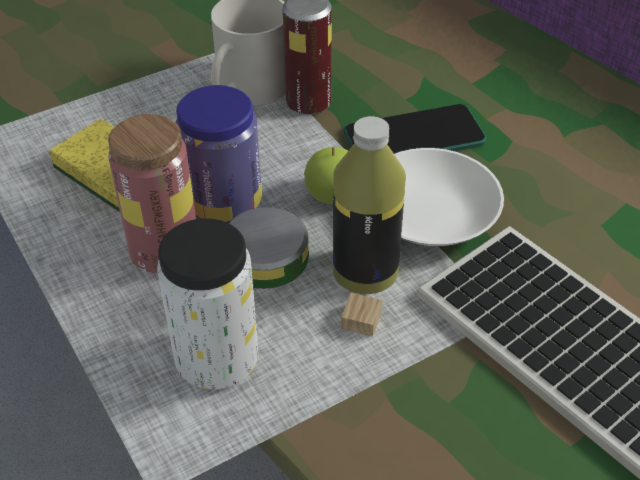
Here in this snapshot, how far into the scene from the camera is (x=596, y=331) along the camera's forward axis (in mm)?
862

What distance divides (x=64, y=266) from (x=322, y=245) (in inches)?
10.12

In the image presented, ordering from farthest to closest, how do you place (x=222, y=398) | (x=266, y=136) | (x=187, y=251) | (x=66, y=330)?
(x=266, y=136)
(x=66, y=330)
(x=222, y=398)
(x=187, y=251)

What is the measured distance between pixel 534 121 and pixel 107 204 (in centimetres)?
49.1

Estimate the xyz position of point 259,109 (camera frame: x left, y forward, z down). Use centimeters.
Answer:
(7.1, 111.7, -15.3)

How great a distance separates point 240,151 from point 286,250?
0.350 ft

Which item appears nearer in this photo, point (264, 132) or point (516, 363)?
point (516, 363)

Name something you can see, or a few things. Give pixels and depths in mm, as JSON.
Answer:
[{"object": "can", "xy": [273, 245], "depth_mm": 913}, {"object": "block", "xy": [361, 314], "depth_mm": 875}]

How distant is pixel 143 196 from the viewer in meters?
0.854

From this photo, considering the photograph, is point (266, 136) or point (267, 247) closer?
point (267, 247)

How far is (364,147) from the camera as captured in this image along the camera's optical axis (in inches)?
31.81

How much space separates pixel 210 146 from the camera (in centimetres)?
90.8

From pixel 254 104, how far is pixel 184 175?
277 millimetres

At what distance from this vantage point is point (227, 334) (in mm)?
784

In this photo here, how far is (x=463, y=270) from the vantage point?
2.999ft

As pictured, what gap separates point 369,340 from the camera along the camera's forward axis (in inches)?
34.48

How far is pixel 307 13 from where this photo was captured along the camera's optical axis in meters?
1.015

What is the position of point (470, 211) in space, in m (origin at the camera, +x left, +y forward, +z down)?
(-0.156, 0.987, -0.030)
